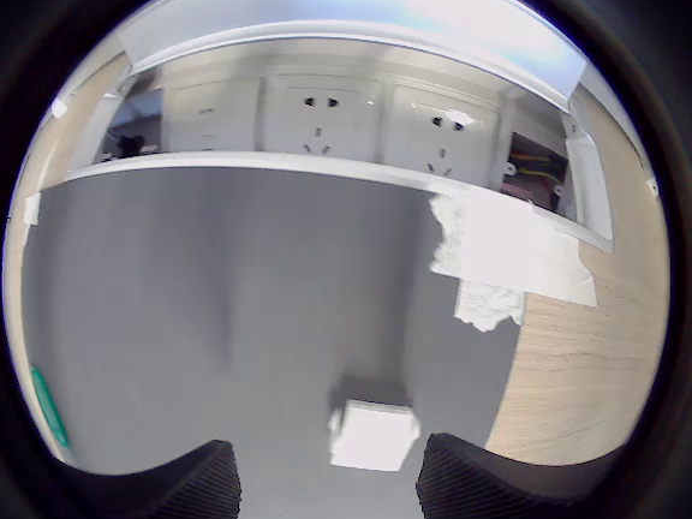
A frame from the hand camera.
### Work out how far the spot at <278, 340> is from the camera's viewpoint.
About 11.3 centimeters

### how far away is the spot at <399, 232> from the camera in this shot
About 11.6 centimeters

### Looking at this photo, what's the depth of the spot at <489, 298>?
About 11.4 centimeters

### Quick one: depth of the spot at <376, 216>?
About 11.7 centimeters

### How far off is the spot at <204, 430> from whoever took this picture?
About 10.9 centimeters

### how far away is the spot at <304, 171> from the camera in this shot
About 11.9 centimeters

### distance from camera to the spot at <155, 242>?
About 11.8 centimeters

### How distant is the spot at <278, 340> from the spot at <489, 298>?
About 7.7 centimeters

